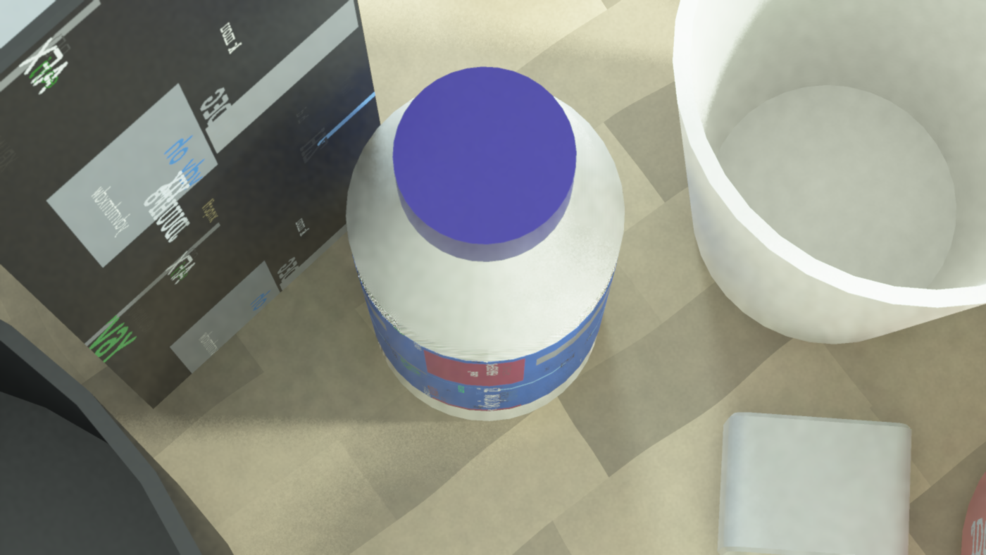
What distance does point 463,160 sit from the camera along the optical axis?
0.340 meters

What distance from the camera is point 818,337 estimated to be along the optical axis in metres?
0.447

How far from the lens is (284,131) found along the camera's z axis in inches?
14.68

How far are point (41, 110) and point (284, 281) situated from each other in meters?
0.179

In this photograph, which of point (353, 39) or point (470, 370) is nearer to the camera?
point (353, 39)

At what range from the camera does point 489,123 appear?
1.119 ft

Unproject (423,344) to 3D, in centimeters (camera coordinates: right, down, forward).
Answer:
(-1.3, 1.2, 38.3)

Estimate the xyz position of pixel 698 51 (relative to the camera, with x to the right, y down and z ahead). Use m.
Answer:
(0.038, -0.042, 0.385)

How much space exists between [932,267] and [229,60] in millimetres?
198

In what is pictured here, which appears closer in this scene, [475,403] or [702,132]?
[702,132]

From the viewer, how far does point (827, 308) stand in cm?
38.8

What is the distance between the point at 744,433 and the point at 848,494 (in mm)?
25

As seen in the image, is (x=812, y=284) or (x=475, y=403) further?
(x=475, y=403)

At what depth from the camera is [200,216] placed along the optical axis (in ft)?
1.228

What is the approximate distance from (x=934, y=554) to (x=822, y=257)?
0.226ft

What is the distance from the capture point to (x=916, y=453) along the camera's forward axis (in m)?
0.457

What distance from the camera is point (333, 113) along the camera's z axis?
15.25 inches
